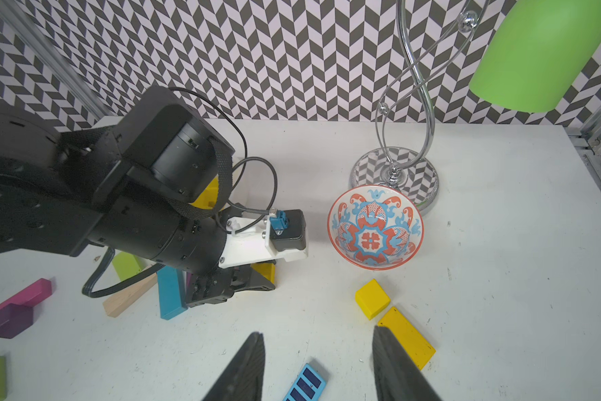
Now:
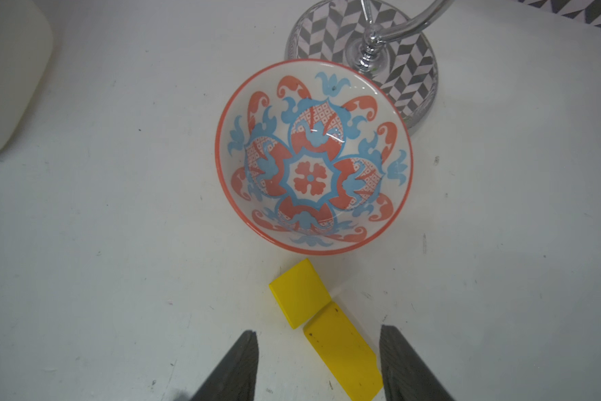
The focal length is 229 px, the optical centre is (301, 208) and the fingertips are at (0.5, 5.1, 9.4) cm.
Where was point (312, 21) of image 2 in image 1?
[359, 165]
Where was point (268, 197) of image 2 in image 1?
[350, 252]
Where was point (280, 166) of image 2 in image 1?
[353, 236]
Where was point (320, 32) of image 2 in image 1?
[364, 170]
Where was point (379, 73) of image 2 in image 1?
[403, 183]
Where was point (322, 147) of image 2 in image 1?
[375, 223]
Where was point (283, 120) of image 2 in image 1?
[353, 213]
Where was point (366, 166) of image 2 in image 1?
[401, 230]
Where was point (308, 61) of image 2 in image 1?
[363, 186]
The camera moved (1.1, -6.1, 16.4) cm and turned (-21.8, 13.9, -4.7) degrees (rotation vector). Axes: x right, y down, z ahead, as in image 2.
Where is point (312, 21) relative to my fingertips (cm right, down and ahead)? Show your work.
Same point in image 1: (359, 165)
Lens distortion: small, but non-square pixels can throw off triangulation
Estimated depth ≈ 21.7 cm
Right of the camera ≈ 1.0 cm
Down from the camera ≈ -16.6 cm
Offset = (right, down, depth) - fingertips = (1.0, -16.6, 21.7) - (0.5, 5.1, 9.4) = (0.5, -21.7, 12.3) cm
Is that point where the fingertips would close? no
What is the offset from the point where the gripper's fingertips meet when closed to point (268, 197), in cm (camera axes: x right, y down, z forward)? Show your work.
Same point in image 1: (350, 252)
Lens distortion: small, but non-square pixels can throw off triangulation
Estimated depth ≈ 17.2 cm
Right of the camera = (x - centre x) · depth / focal length = (268 - 301) · 17.2 / 229 = -2.5 cm
Down from the camera = (y - centre y) · depth / focal length = (197 - 208) · 17.2 / 229 = -0.8 cm
Offset = (right, down, depth) - fingertips = (-2.5, -0.8, 17.2) - (0.5, 5.1, 9.4) = (-3.0, -5.9, 7.8) cm
Is that point where the fingertips would close? no
